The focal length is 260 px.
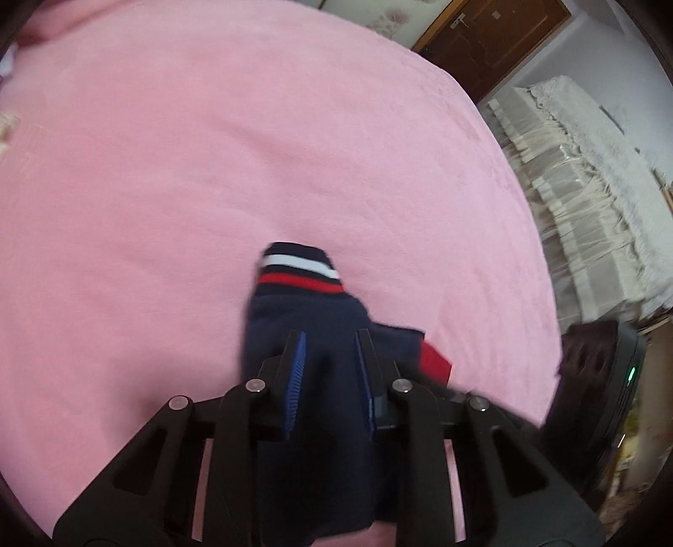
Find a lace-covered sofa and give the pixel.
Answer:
[589,189]

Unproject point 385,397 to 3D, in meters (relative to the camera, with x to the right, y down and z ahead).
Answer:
(0.017, 0.041, 0.077)

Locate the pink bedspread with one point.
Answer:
[210,168]

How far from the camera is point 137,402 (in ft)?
0.442

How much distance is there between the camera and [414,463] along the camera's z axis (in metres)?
0.048

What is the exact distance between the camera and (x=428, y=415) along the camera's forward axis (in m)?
0.064

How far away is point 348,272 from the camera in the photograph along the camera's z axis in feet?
0.836

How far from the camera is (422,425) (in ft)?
0.198

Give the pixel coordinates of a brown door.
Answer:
(496, 38)

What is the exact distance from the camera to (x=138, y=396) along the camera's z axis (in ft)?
0.447

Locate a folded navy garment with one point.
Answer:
[311,319]

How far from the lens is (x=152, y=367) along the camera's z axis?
0.149 m

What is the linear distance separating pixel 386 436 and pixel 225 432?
4.9cm

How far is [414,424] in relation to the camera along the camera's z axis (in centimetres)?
6.1

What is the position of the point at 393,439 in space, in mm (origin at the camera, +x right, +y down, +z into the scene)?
(20, 54, 69)
